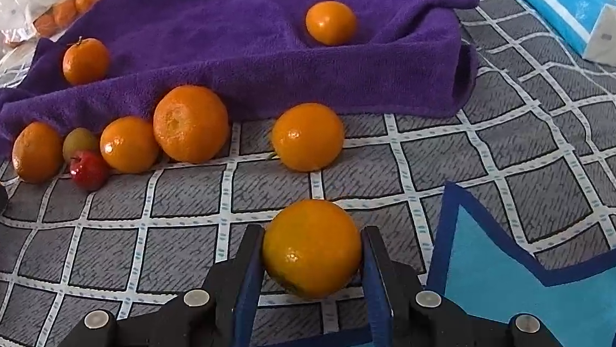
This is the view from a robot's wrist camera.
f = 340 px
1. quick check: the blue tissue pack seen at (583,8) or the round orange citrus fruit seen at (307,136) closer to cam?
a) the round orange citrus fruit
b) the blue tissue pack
a
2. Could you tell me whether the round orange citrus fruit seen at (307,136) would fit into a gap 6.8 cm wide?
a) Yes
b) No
a
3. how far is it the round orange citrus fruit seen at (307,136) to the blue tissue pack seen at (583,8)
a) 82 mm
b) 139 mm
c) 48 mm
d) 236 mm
d
